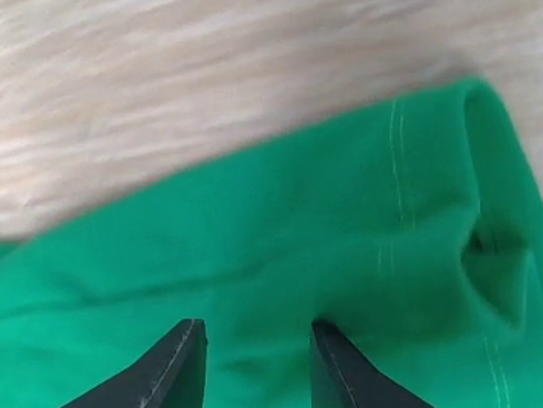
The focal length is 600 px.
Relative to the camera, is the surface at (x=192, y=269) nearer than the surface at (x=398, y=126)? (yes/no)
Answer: No
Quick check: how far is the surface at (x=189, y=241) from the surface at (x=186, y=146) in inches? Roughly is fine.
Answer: 1 inch
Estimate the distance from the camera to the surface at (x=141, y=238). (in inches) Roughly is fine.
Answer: 7 inches
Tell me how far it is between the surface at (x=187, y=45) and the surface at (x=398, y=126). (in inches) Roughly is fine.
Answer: 2 inches
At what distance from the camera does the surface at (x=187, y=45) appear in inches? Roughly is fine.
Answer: 6 inches
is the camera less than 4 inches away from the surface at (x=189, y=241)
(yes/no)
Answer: No
